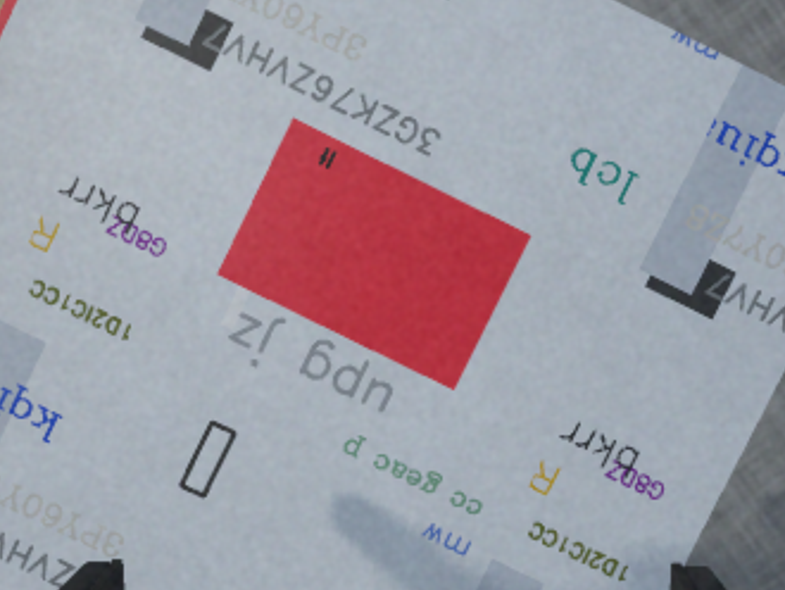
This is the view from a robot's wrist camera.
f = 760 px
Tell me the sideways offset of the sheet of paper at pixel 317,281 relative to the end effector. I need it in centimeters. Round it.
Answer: About 2 centimeters left.
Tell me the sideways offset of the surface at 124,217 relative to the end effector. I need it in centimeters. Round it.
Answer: About 7 centimeters left.
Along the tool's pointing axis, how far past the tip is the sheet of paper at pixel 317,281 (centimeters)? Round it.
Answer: Something like 6 centimeters.
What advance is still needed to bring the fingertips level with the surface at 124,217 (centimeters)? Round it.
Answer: About 6 centimeters.
